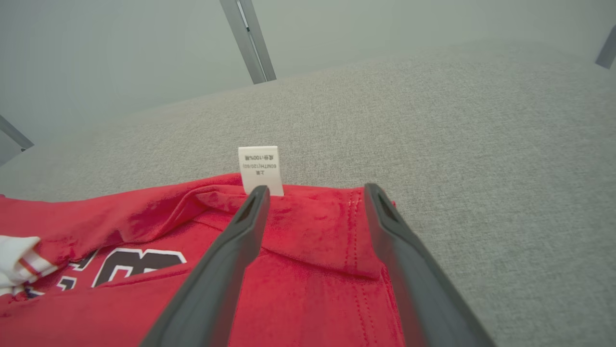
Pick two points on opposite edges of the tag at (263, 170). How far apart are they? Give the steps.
Physical size ≈ 2.5 cm
Edge pixels: (240, 173), (280, 169)
Size in pixels = √((280 − 240)² + (173 − 169)²) = 40 px
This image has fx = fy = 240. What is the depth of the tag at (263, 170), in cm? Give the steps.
Depth = focal length × physical size ÷ size in pixels = 240 × 2.5 ÷ 40 = 15.0 cm
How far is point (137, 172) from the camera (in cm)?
26.3
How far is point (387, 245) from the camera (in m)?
0.081
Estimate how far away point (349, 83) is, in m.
0.311
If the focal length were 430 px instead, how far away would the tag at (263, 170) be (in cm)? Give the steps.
Depth = focal length × physical size ÷ size in pixels = 430 × 2.5 ÷ 40 = 26.9 cm
